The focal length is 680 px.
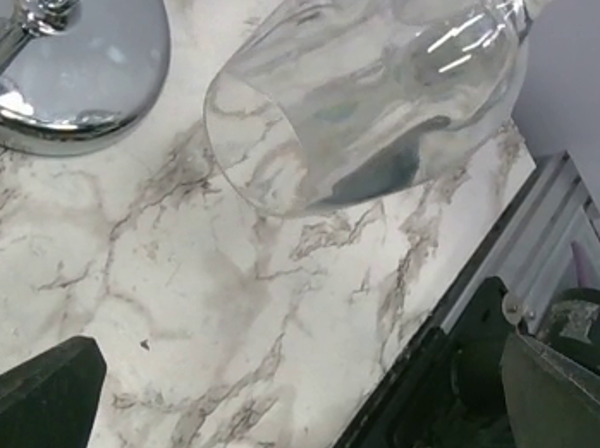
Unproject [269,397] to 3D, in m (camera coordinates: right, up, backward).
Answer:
(-0.019, -0.108, -0.416)

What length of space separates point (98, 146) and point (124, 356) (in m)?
0.114

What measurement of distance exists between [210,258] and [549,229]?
0.409 metres

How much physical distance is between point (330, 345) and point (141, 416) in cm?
14.6

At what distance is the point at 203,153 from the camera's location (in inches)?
16.62

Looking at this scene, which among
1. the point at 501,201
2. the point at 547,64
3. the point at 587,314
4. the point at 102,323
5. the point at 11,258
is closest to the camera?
the point at 11,258

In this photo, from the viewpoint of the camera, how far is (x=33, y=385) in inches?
4.56

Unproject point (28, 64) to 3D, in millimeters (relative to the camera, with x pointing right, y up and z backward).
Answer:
(-132, 78, -340)

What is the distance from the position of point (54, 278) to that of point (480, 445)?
35.5cm

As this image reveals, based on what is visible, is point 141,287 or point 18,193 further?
point 141,287

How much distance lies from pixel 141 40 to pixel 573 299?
327mm

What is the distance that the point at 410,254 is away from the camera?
0.530m

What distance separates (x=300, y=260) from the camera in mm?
455

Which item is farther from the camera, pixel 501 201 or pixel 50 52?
pixel 501 201

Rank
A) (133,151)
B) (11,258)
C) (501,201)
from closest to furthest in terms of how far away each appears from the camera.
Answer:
(11,258)
(133,151)
(501,201)

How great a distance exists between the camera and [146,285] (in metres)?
0.379

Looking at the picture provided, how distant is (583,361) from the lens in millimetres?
419

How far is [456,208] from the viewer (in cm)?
58.3

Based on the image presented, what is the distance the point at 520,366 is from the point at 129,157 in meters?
0.298

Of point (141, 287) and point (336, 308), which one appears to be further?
point (336, 308)

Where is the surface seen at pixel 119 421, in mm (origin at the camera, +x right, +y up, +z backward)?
(-95, -104, -352)

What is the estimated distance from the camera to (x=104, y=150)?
38.0 cm

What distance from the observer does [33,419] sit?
11.5cm
